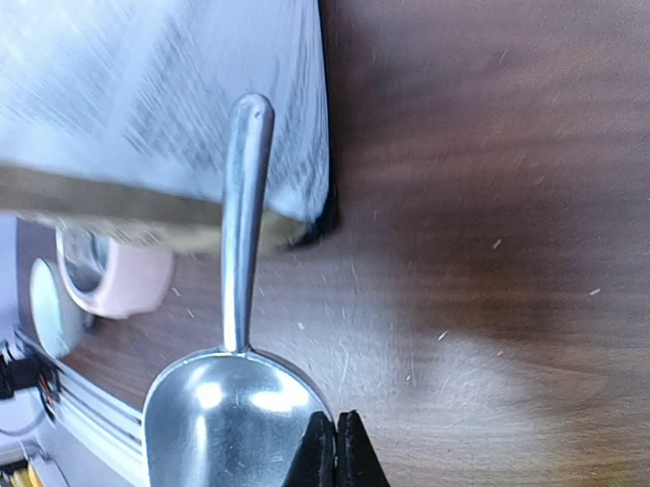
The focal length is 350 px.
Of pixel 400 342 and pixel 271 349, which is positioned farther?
pixel 271 349

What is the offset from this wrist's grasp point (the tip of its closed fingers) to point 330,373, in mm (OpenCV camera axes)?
(-1, 28, 112)

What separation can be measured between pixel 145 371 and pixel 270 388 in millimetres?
267

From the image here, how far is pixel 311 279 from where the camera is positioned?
210 mm

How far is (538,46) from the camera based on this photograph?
0.497 ft

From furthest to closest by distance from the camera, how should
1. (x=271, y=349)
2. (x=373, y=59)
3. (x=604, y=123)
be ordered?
1. (x=271, y=349)
2. (x=373, y=59)
3. (x=604, y=123)

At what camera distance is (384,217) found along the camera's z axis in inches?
7.55

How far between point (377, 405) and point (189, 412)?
5.14 inches

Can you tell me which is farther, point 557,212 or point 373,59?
point 373,59

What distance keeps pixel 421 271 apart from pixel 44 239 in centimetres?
55.9

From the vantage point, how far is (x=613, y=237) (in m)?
0.137

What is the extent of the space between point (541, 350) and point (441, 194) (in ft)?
0.333

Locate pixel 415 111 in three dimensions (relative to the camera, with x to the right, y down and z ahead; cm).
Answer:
(4.9, -7.5, 18.4)

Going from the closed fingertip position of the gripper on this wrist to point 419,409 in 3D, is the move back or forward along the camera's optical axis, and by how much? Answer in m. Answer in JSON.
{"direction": "forward", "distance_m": 0.087}

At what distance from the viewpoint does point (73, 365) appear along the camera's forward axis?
372 mm

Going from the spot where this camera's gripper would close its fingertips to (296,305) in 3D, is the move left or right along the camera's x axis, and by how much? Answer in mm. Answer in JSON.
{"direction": "left", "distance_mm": 23}

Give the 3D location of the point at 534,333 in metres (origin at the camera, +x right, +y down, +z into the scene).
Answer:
(0.108, 0.048, 0.155)

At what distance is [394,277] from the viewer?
189mm

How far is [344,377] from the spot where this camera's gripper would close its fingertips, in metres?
0.112

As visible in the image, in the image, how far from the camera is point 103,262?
0.294 metres

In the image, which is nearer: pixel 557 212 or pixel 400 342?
pixel 557 212

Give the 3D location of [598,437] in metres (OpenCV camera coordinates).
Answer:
(0.153, 0.112, 0.132)

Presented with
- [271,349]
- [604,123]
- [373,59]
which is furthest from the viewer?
[271,349]

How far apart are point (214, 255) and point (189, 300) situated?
0.047 meters

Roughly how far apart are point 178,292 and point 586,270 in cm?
28.6

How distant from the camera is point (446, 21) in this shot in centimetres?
17.5

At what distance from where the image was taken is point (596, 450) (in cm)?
13.1
